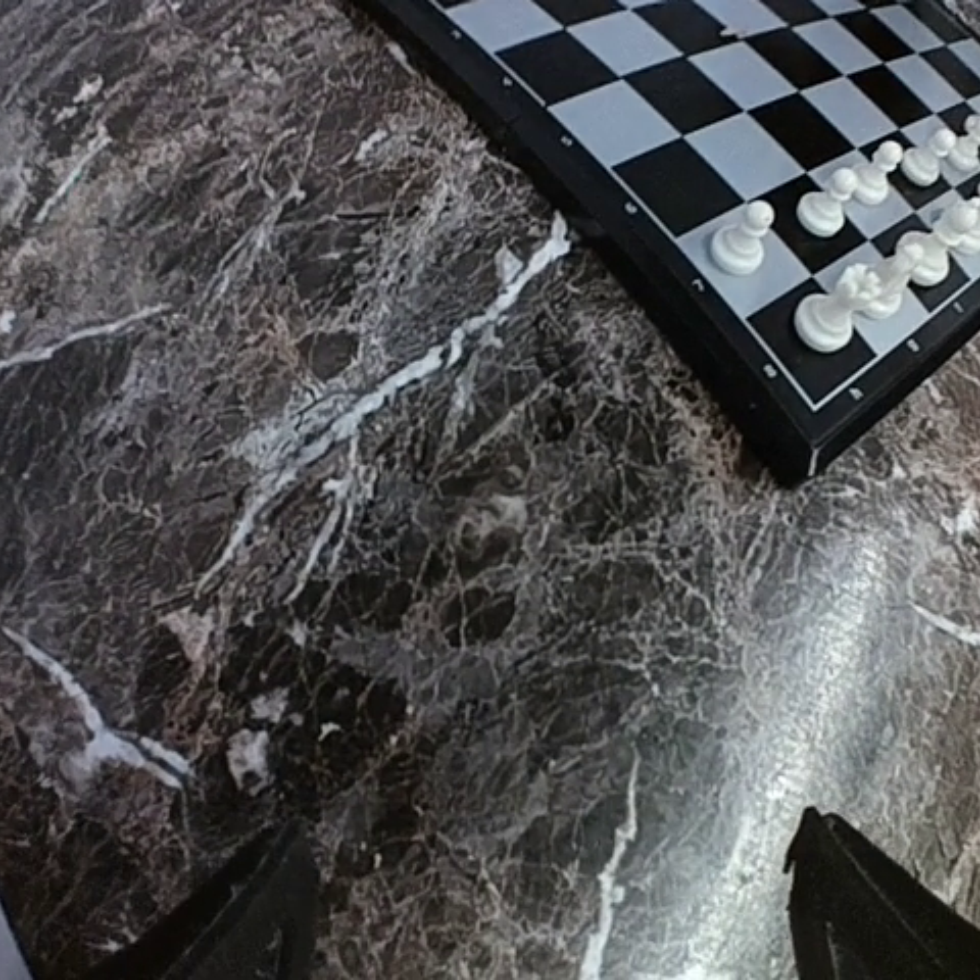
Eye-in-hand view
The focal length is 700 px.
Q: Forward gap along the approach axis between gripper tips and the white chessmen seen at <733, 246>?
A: 13.7 cm
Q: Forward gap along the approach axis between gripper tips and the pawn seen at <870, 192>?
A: 16.8 cm
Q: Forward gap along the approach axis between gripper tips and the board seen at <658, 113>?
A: 17.9 cm
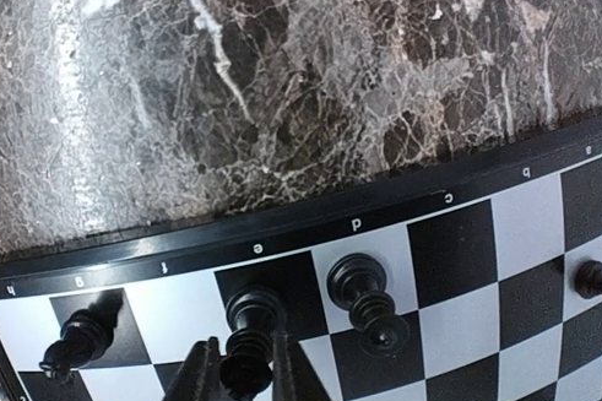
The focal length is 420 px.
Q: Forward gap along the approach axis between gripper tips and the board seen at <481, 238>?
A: 3.6 cm
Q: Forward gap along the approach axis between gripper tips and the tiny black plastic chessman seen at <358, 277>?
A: 2.6 cm
